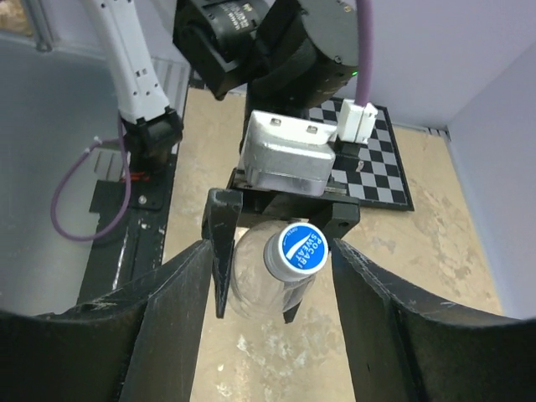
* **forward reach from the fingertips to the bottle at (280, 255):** 0.01 metres
